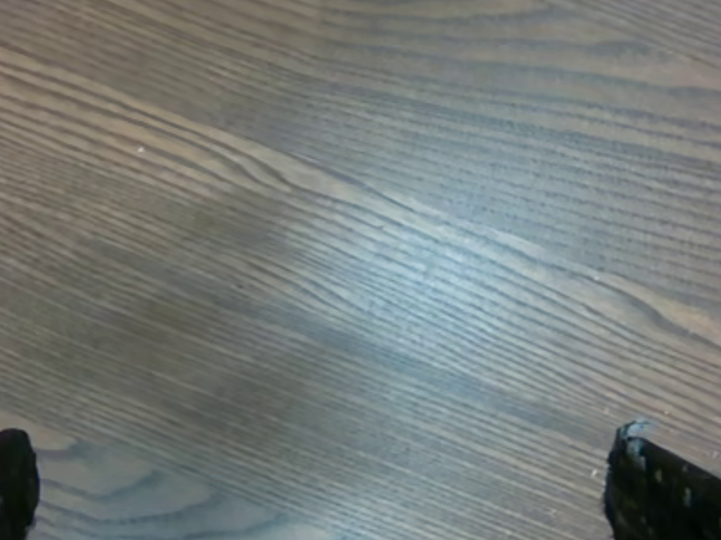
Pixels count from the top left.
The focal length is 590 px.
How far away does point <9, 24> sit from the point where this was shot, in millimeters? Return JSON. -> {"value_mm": 271}
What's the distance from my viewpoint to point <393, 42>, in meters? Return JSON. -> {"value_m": 0.291}
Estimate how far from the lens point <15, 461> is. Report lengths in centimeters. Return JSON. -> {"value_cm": 8.8}
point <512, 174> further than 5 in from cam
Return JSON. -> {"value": true}
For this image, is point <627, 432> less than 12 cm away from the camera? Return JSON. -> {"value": false}
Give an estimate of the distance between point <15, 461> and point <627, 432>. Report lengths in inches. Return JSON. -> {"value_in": 11.1}
